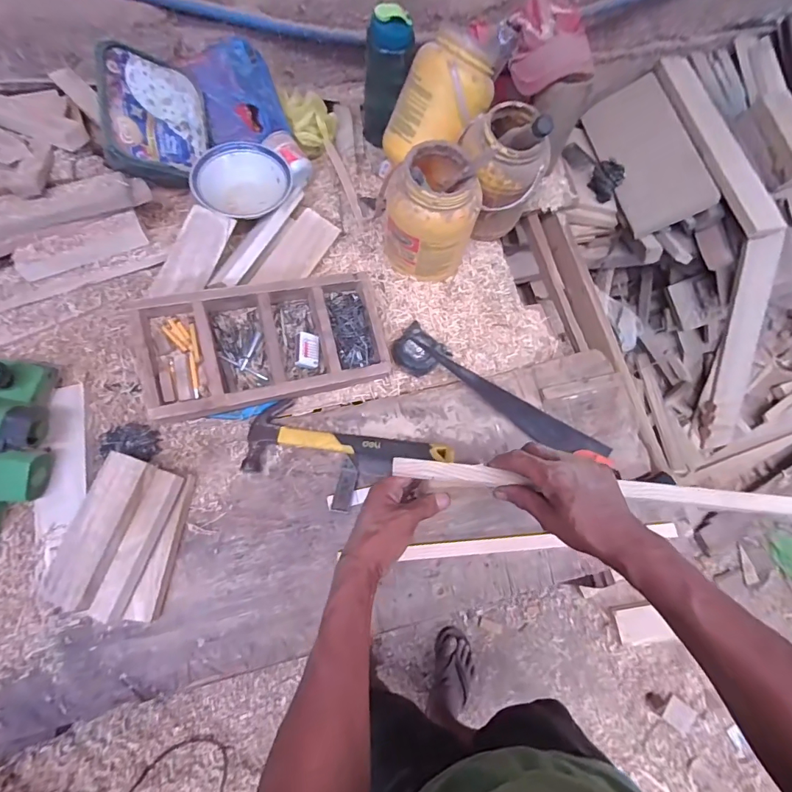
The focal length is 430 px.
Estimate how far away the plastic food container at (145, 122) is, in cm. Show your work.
Edges: (151, 56), (152, 182)
Real size ≈ 22.2 cm
Size in the image = sqrt((152 - 151)^2 + (182 - 56)^2) = 126 px
Distance = focal length * real size / size in the image = 430 * 22.2 / 126 = 75.8 cm
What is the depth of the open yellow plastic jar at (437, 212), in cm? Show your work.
Edges: (431, 141), (431, 281)
Real size ≈ 25.0 cm
Size in the image = 281 - 141 = 140 px
Distance = focal length * real size / size in the image = 430 * 25.0 / 140 = 76.8 cm
